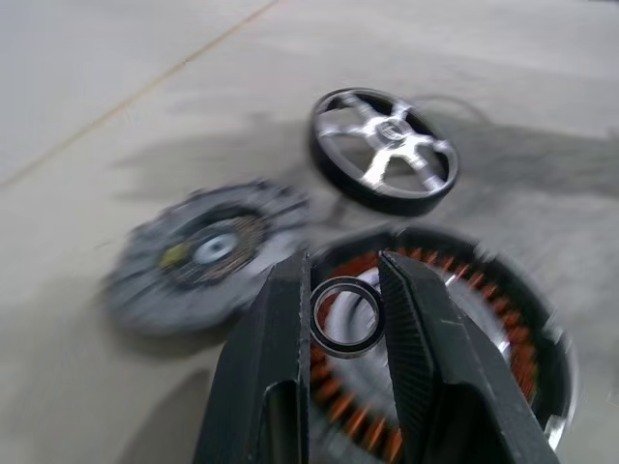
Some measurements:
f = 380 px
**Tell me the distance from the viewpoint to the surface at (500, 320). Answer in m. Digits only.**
0.133

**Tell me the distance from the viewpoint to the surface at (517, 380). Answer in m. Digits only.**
0.119

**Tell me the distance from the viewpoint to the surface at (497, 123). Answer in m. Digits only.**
0.242

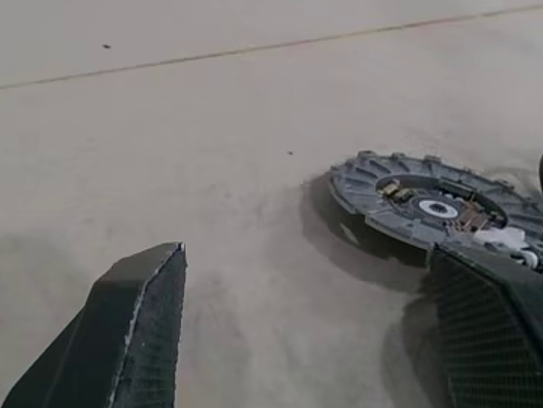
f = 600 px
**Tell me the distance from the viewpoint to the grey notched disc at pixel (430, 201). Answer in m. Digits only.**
0.236

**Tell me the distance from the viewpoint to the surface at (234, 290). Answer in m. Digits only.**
0.188

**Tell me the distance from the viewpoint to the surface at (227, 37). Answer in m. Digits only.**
0.323

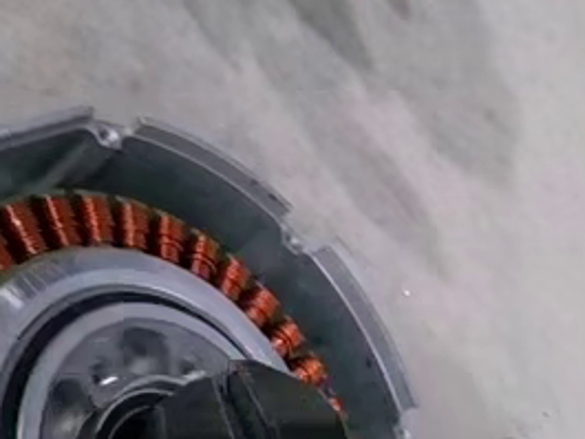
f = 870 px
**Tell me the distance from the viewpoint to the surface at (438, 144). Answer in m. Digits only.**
0.238

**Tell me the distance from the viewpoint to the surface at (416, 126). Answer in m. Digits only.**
0.233

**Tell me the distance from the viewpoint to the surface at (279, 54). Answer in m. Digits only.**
0.201

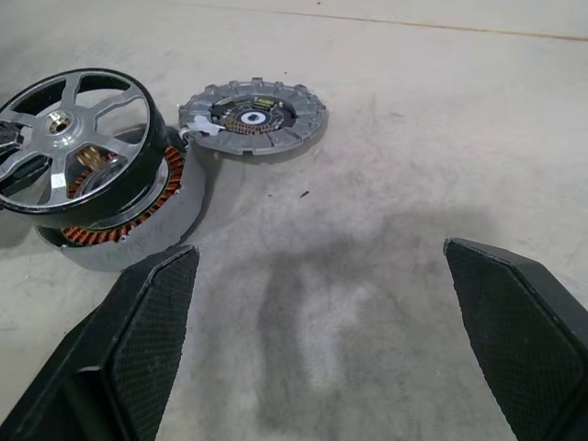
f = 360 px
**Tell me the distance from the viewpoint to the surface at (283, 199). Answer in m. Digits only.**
0.186

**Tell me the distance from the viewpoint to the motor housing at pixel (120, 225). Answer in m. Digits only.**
0.169

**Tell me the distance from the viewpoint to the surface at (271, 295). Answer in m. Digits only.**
0.157

